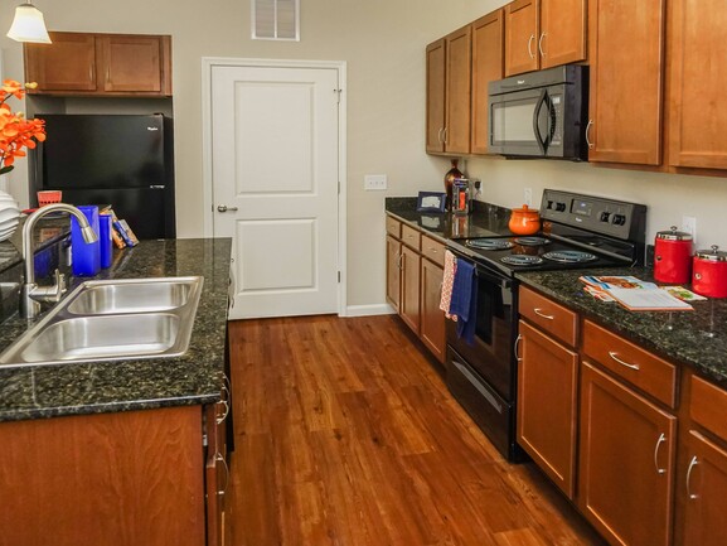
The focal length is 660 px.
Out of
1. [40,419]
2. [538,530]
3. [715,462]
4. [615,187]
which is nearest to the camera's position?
[40,419]

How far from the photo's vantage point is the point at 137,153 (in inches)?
177

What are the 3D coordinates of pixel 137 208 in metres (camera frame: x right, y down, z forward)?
(-1.56, -0.44, 4.55)

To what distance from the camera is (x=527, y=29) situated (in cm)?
316

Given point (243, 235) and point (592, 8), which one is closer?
point (592, 8)

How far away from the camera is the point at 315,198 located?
5.09m

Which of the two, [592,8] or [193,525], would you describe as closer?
[193,525]

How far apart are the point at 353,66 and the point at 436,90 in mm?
672

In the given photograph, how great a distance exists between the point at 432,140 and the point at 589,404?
10.3 feet

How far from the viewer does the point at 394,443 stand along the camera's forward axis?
305cm

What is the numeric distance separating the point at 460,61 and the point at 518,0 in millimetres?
950

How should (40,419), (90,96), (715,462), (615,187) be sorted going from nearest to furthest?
(40,419), (715,462), (615,187), (90,96)

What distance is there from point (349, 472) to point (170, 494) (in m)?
1.52

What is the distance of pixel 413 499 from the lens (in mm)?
2565

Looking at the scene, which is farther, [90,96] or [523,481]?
[90,96]

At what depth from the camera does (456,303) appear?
320cm

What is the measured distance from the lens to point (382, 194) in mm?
5167

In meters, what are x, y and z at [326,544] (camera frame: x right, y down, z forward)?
(-0.13, 0.94, 2.29)

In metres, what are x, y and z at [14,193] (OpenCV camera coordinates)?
(-2.40, -0.55, 4.53)

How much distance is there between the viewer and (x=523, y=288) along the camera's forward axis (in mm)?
2590

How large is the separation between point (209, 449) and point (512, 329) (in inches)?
62.6

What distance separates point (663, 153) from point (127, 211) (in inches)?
138

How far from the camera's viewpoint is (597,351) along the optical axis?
2060 mm
